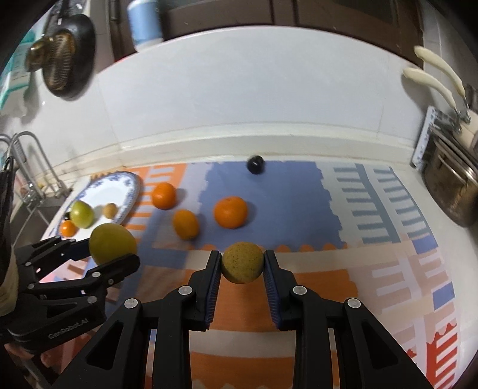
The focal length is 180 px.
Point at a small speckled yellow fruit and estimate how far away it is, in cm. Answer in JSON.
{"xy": [242, 262], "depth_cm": 10.3}
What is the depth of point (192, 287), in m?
0.080
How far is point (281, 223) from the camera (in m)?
0.224
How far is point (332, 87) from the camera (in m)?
0.246
